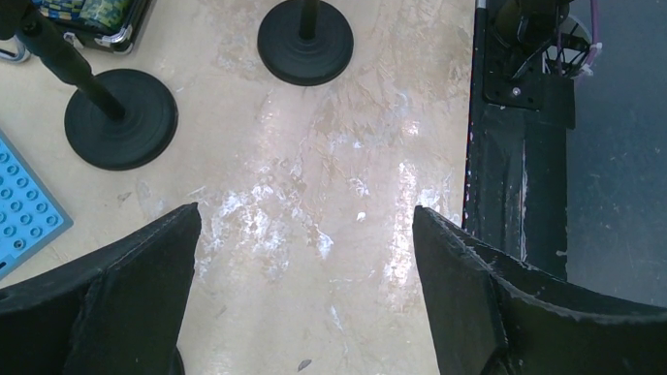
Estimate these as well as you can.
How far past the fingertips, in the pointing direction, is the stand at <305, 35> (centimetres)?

Around 31.8cm forward.

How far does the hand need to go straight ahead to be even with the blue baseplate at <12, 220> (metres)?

Something like 0.121m.

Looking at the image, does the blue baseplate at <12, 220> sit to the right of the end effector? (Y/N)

N.

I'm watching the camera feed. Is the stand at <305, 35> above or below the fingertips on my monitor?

The stand at <305, 35> appears above the fingertips in the image.

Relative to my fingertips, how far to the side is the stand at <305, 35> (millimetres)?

Looks like 16mm to the left.

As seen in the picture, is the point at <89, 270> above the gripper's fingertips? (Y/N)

N.

